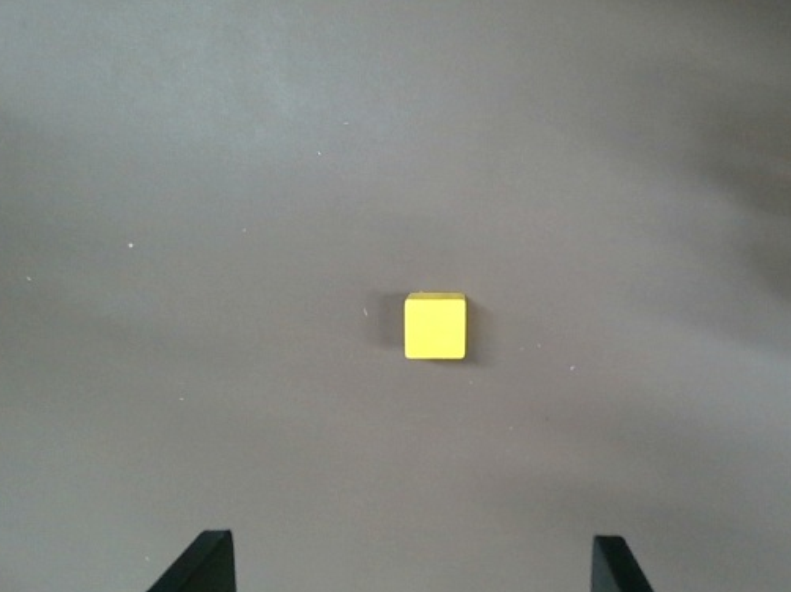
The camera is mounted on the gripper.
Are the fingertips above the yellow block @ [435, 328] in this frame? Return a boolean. false
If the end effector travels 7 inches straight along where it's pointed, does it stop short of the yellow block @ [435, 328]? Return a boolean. true
